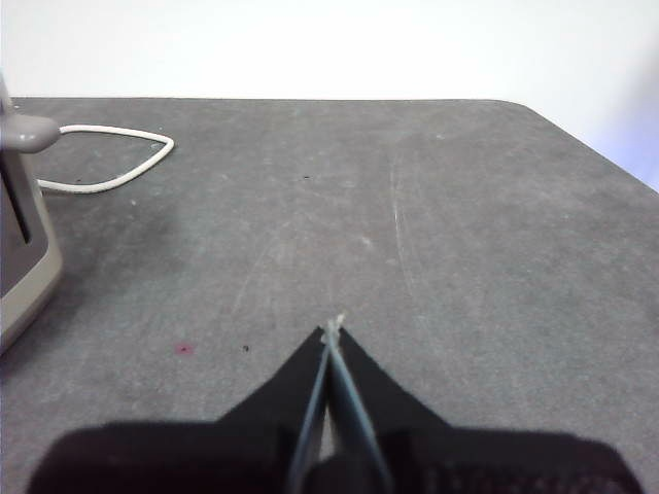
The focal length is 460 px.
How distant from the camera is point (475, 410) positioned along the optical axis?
0.839 feet

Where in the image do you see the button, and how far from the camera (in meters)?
(26,132), 0.226 meters

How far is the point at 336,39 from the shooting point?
2.230ft

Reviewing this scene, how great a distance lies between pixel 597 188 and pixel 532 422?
34.2 centimetres

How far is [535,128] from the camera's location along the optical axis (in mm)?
661

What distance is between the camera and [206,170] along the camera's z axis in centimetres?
49.3

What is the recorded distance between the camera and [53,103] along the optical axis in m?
0.652

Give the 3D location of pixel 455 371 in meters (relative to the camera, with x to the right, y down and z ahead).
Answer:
(0.070, 0.075, 0.278)

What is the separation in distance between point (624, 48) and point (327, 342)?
32.66 inches

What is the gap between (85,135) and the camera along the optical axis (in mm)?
557

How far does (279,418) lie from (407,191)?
41.0cm

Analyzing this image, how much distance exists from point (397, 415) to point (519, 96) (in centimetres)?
78.1

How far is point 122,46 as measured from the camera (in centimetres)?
65.2

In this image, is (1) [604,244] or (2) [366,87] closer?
(1) [604,244]

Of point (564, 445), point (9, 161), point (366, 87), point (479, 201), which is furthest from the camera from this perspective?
point (366, 87)

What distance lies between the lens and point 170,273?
341 mm

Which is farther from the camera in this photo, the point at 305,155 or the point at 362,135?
the point at 362,135

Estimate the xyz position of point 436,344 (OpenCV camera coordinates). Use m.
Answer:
(0.063, 0.063, 0.295)
